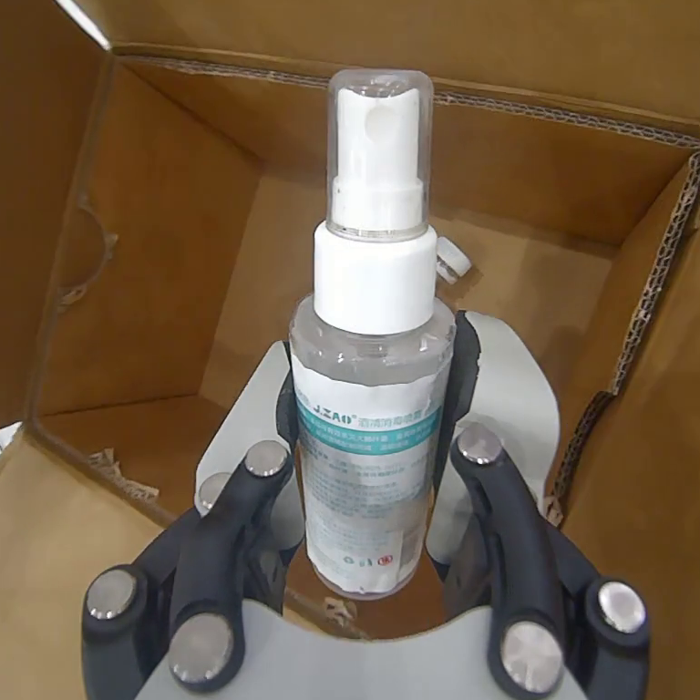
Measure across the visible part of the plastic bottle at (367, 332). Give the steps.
True size: about 3.7 cm
Opposite edges: (291, 324), (452, 342)
Size in the image = sqrt((452 - 291)^2 + (342 - 324)^2) = 162 px
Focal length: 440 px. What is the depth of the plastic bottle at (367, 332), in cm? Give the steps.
Distance = focal length * true size / size in the image = 440 * 3.7 / 162 = 10.0 cm
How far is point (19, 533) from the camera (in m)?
0.234
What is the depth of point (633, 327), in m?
0.153
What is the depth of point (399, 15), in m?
0.147
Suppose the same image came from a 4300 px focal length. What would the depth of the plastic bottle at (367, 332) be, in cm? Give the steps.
Distance = focal length * true size / size in the image = 4300 * 3.7 / 162 = 98.2 cm
